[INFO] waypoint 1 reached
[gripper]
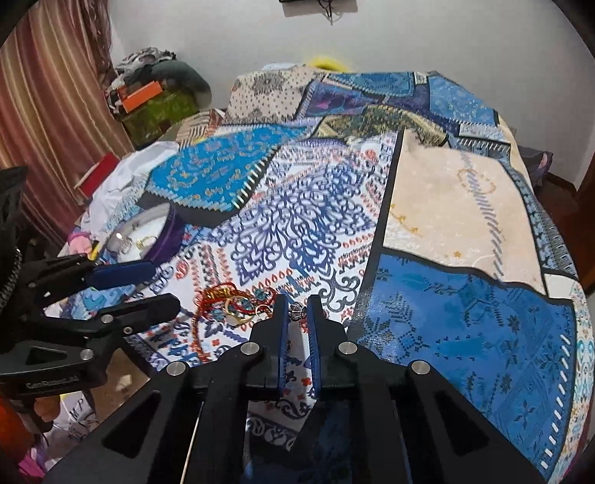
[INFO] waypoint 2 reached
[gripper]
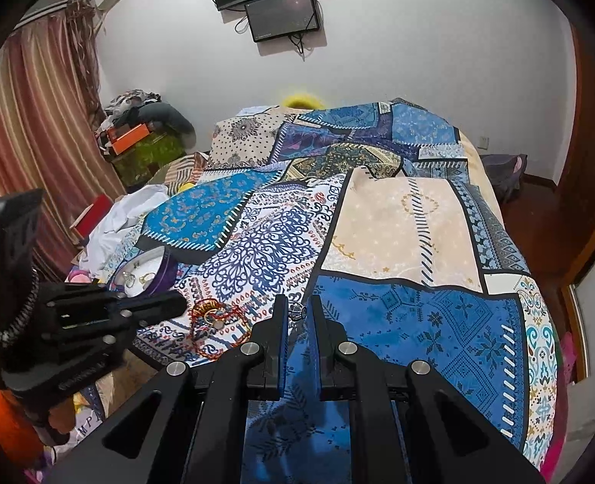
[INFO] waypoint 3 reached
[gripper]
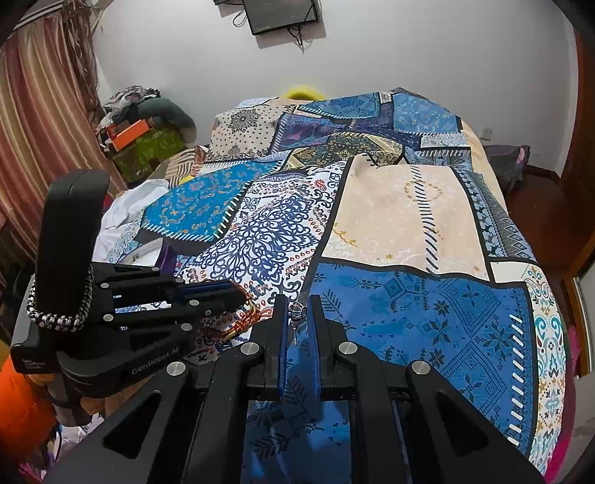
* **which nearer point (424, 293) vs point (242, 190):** Point (424, 293).
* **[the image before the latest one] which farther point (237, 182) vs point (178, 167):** Point (178, 167).
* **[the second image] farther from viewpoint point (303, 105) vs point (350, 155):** Point (303, 105).
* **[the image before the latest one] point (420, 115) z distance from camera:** 578 mm.
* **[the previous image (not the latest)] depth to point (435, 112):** 1137 mm.
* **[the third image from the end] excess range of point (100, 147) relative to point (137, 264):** 1065 mm.
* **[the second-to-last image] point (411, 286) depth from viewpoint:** 185 mm.
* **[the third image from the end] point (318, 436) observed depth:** 72 mm.
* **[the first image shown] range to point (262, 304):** 141 mm.
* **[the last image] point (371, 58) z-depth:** 1013 mm.
